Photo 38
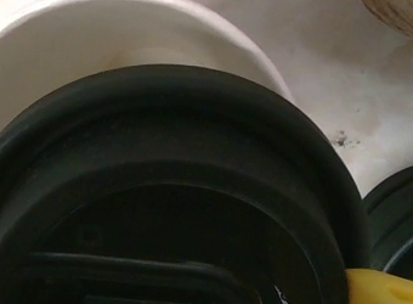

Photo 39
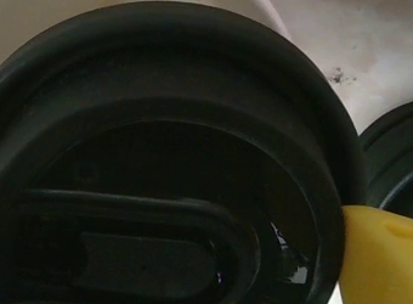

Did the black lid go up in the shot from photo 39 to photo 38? no
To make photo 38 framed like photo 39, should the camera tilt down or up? down
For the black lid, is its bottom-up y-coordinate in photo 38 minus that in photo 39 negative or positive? negative
